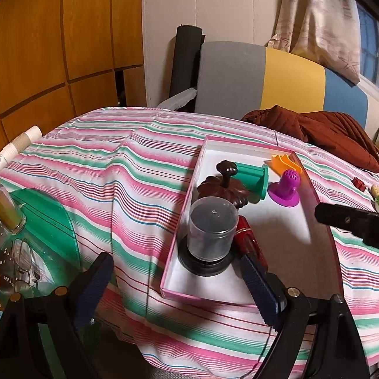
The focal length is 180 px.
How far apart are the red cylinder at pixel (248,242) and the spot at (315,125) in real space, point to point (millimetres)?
547 millimetres
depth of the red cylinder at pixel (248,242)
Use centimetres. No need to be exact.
17 centimetres
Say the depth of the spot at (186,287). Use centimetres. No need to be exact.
15 centimetres
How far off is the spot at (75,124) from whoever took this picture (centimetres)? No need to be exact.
52 centimetres
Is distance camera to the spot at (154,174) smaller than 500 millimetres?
yes
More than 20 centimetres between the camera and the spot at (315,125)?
yes
